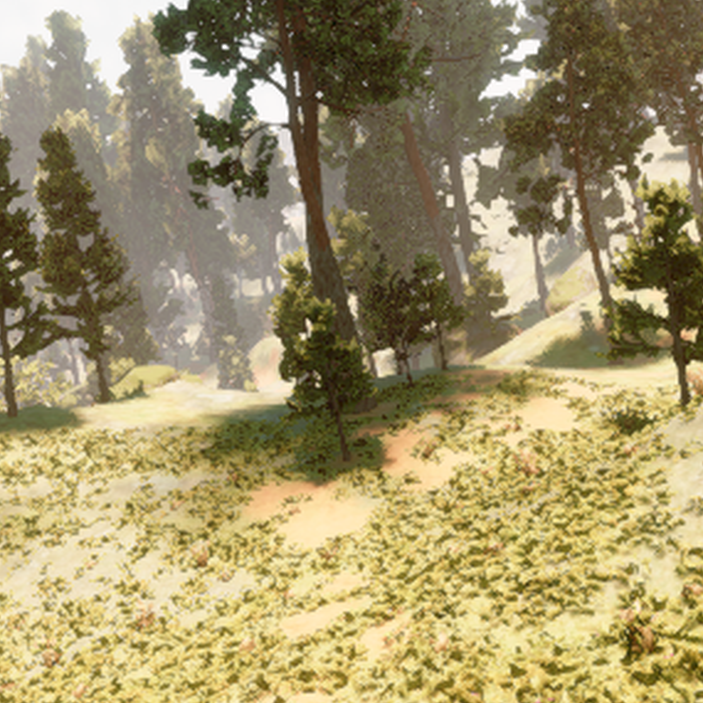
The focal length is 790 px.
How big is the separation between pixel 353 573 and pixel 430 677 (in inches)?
278

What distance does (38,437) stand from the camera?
36.4m

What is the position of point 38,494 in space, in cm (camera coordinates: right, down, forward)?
(-1276, 564, 3214)

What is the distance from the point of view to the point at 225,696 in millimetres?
16303

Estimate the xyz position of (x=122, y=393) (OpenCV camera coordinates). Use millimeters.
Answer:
(-15169, 2530, 51670)

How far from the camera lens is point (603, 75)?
147 feet

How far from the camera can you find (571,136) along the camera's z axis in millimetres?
46947

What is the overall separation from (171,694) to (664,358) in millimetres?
36858

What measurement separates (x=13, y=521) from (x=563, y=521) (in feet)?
72.5

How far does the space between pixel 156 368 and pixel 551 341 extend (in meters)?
26.9

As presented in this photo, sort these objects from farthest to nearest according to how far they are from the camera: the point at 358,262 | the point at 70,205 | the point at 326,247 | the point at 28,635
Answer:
the point at 358,262 > the point at 70,205 > the point at 326,247 > the point at 28,635

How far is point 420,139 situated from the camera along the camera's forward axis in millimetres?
77665

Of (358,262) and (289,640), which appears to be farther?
(358,262)

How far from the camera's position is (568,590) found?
596 inches

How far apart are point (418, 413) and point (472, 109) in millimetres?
49447

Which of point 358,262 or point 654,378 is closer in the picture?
point 654,378

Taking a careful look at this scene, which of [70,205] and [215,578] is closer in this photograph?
[215,578]

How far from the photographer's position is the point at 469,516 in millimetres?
21788

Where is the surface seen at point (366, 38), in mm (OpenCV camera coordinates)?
(625, -14331, 34631)

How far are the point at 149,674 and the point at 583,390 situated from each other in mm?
23073

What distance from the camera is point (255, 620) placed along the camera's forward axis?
20658 mm

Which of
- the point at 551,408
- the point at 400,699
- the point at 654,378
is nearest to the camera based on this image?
the point at 400,699

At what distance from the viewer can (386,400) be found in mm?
36861
